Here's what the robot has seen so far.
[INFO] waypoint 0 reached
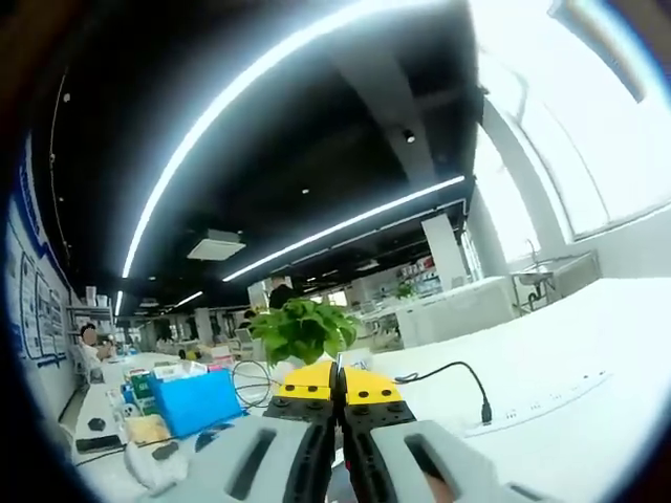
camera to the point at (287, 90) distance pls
149.2 centimetres
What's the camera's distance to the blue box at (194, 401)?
34.5 centimetres
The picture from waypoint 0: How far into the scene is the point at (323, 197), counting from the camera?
330.8 centimetres
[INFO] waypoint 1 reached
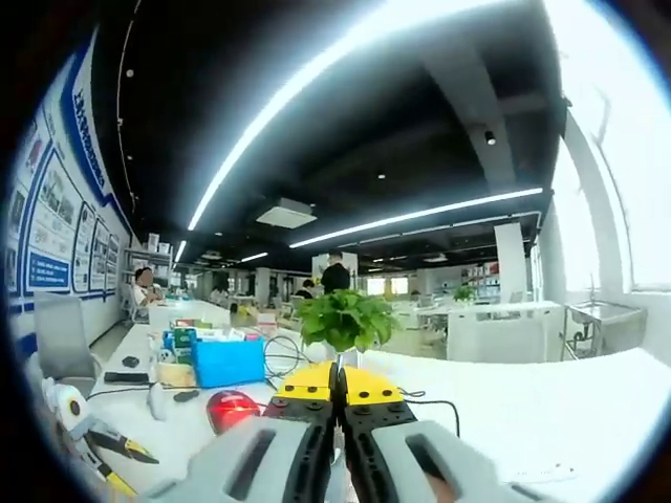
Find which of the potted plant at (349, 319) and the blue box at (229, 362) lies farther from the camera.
the potted plant
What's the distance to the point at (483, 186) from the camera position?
293.9 centimetres
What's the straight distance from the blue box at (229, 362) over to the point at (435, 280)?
498.0 centimetres
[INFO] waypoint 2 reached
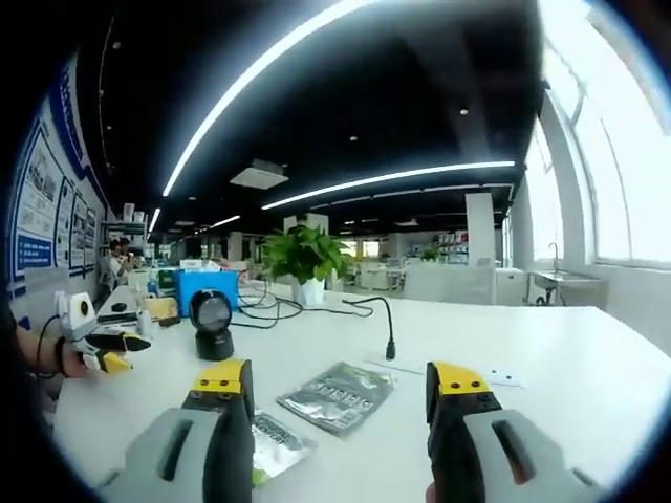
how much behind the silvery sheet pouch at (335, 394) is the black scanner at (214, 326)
7.1 centimetres
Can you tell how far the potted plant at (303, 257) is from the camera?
82.1 centimetres
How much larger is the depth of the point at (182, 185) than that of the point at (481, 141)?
121.6 centimetres
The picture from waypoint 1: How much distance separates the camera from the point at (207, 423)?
29.9 centimetres
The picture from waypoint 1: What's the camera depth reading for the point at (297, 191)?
343.4 centimetres
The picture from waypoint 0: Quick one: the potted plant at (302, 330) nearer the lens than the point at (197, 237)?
yes
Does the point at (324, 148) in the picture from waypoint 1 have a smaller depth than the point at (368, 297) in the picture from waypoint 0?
yes
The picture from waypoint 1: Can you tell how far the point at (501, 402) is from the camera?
36.5 centimetres
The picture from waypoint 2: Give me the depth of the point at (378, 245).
548.0 centimetres
